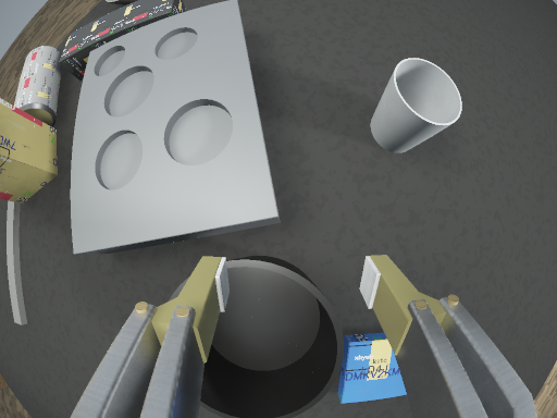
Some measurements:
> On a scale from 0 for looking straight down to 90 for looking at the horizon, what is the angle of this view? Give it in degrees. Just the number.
8
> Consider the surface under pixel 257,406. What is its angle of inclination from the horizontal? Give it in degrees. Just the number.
89
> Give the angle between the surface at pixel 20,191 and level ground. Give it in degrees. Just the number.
90
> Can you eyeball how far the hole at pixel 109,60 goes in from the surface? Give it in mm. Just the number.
9
